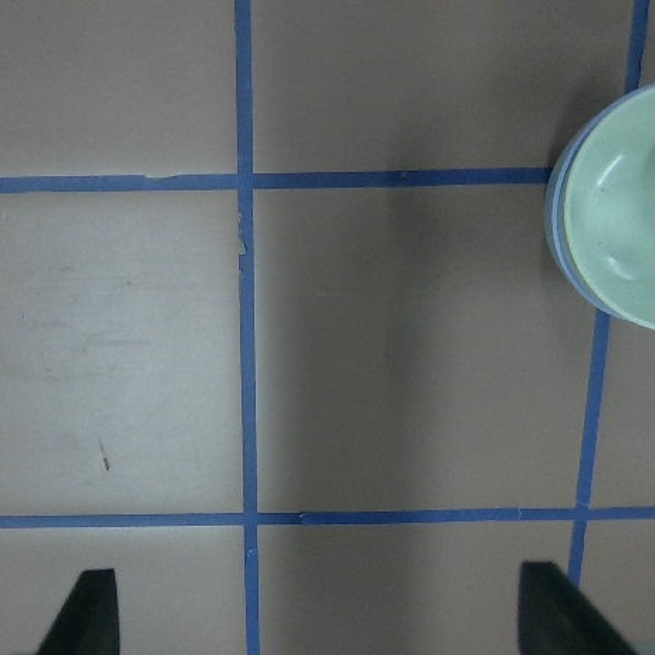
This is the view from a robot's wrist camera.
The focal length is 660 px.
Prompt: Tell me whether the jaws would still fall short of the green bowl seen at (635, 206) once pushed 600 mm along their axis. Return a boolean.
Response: False

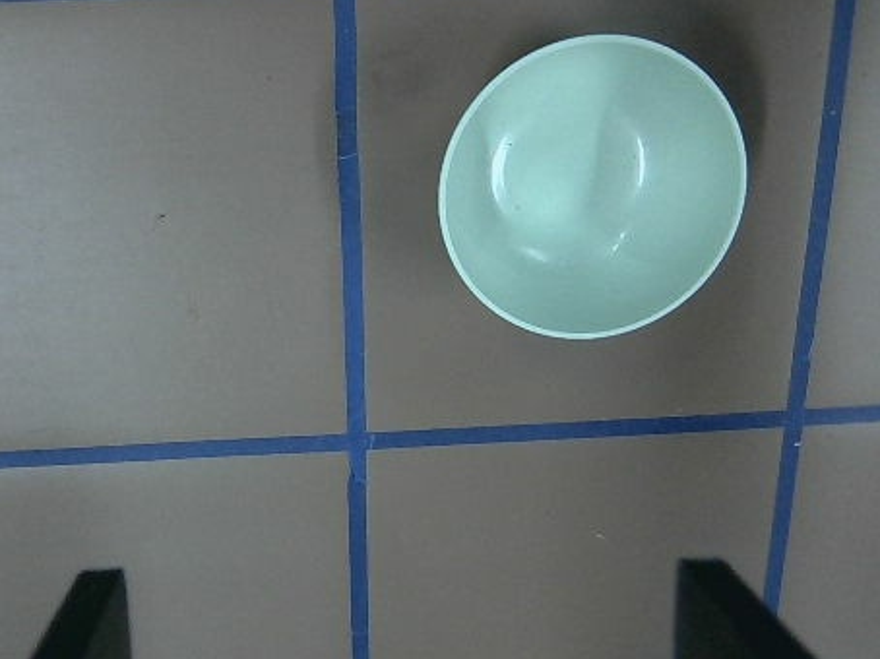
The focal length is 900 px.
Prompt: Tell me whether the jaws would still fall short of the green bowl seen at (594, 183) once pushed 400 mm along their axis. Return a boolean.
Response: False

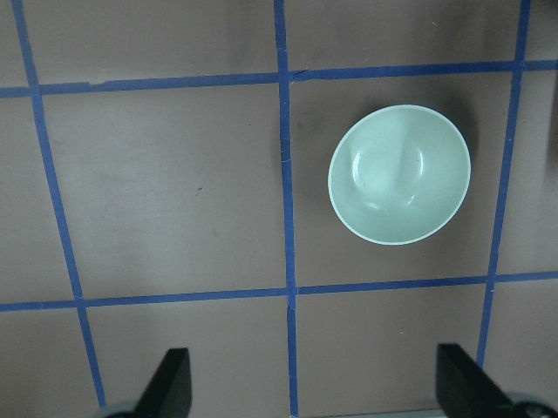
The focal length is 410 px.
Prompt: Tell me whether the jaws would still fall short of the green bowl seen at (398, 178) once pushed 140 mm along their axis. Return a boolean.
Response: True

